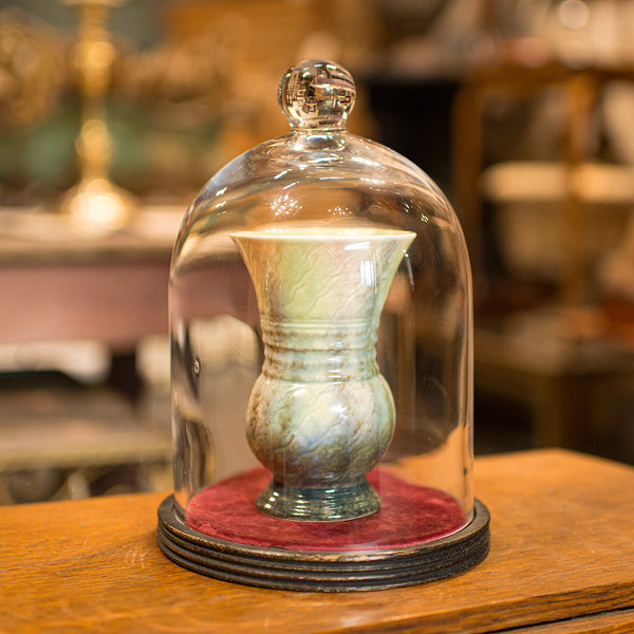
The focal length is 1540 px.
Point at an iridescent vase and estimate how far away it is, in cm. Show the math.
Position in the image: (320, 367)
Opposite edges: (316, 521), (322, 229)
Span in the image = sqrt((322 - 316)^2 + (521 - 229)^2) = 292 px
True span ≈ 18.8 cm
Distance = focal length * true span / span in the image = 1540 * 18.8 / 292 = 99.2 cm
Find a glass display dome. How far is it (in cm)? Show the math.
Position in the image: (323, 365)
Opposite edges: (315, 60), (328, 589)
Span in the image = sqrt((328 - 315)^2 + (589 - 60)^2) = 529 px
True span ≈ 35.5 cm
Distance = focal length * true span / span in the image = 1540 * 35.5 / 529 = 103.3 cm
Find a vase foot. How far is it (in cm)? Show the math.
Position in the image: (318, 502)
Opposite edges: (256, 502), (379, 502)
Span in the image = 379 - 256 = 123 px
True span ≈ 8.1 cm
Distance = focal length * true span / span in the image = 1540 * 8.1 / 123 = 101.4 cm
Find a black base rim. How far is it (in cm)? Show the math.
Position in the image: (321, 562)
Opposite edges: (166, 556), (480, 559)
Span in the image = sqrt((480 - 166)^2 + (559 - 556)^2) = 314 px
True span ≈ 19.0 cm
Distance = focal length * true span / span in the image = 1540 * 19.0 / 314 = 93.2 cm
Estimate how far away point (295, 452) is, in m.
0.991
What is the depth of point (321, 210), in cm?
104.2
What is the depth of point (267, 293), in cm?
100.8
